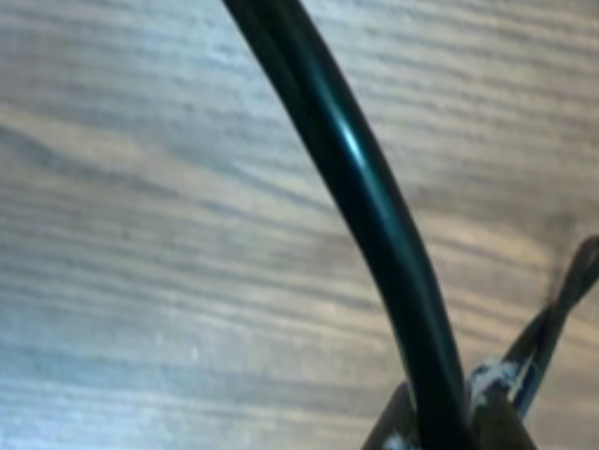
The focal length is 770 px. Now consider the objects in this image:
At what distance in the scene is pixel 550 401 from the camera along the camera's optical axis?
324 mm

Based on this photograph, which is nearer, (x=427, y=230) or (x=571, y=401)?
(x=427, y=230)

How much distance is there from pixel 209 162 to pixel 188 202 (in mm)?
15

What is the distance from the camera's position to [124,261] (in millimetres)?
268

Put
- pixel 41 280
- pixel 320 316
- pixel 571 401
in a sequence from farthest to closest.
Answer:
pixel 571 401
pixel 320 316
pixel 41 280

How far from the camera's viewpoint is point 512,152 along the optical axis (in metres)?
0.290

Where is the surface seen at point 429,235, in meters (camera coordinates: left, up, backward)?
(-0.050, -0.004, -0.291)

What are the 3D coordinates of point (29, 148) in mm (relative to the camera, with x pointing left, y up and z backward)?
(80, 24, -253)

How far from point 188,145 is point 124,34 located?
0.040m

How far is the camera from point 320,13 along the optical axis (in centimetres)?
26.1

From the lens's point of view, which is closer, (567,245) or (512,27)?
(512,27)

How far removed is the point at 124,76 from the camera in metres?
0.253

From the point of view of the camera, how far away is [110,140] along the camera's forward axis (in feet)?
0.845

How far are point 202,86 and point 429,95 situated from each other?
0.080 meters

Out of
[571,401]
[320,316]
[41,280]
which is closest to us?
[41,280]

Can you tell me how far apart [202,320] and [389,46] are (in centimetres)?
11.5

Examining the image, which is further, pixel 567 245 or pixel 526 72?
pixel 567 245

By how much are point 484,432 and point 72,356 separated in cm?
21.6

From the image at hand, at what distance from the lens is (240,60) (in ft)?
0.851

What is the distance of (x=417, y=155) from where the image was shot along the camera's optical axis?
0.924ft

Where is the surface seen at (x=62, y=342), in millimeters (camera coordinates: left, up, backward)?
(73, -37, -271)

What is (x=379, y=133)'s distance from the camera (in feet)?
0.908

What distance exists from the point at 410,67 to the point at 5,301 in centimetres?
15.1
